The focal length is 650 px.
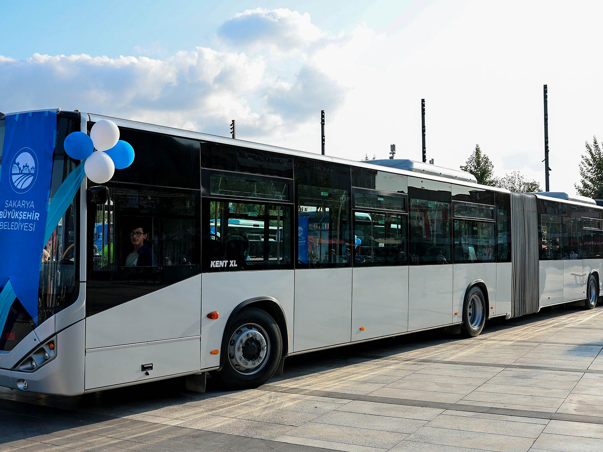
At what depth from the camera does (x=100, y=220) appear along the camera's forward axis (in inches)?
256

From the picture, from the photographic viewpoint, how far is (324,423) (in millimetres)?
6644

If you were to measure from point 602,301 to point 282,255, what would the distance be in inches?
617

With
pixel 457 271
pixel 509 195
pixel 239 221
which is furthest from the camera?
pixel 509 195

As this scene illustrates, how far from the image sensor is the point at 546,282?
1667 cm

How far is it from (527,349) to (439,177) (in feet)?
11.6

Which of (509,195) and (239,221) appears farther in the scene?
(509,195)

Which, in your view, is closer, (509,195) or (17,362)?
(17,362)

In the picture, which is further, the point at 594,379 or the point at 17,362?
the point at 594,379

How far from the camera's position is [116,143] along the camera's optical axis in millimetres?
6447

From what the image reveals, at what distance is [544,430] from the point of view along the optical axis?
20.5ft

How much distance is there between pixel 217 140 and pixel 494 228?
8.42 meters

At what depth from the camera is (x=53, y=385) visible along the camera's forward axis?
622 centimetres

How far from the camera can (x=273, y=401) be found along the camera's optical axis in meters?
7.61

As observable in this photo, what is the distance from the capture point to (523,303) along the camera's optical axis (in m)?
15.5

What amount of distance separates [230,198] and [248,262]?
86 cm

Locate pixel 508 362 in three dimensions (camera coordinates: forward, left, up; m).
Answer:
(10.20, -3.26, -2.15)

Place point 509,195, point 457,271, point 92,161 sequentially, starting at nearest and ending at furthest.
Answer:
point 92,161
point 457,271
point 509,195

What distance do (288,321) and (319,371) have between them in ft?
4.63

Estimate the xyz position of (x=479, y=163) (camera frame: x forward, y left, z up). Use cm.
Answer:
(3881, -1070, 378)

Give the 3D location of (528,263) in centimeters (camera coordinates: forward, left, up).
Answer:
(1568, -550, -91)

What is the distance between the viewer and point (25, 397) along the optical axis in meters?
7.83

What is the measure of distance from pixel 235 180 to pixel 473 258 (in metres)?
7.04
